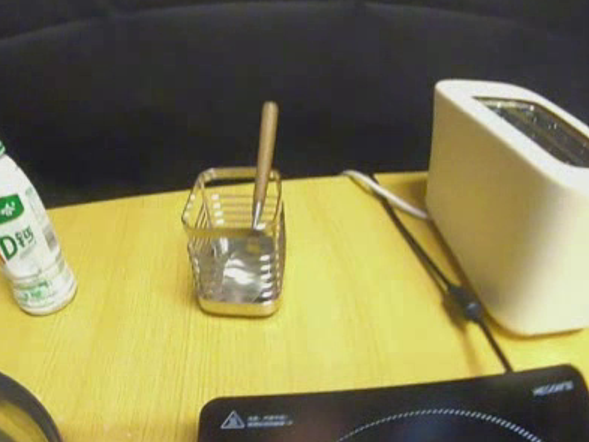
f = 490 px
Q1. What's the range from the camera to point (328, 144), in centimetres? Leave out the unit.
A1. 75

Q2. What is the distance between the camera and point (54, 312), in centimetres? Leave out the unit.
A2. 42

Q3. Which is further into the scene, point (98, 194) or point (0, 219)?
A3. point (98, 194)

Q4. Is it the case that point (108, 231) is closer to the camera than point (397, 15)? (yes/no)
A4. yes

